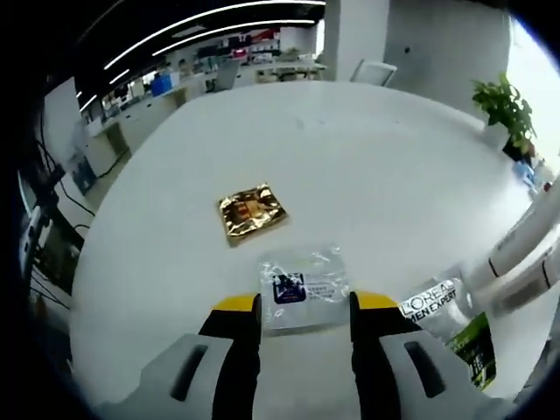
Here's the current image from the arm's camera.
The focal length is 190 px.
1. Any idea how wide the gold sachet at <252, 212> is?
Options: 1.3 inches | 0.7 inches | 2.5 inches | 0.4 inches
2.5 inches
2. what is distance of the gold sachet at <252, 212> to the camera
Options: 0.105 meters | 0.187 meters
0.187 meters
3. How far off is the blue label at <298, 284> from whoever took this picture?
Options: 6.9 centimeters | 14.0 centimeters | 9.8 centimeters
14.0 centimeters
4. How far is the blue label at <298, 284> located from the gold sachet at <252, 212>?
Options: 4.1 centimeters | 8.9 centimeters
8.9 centimeters
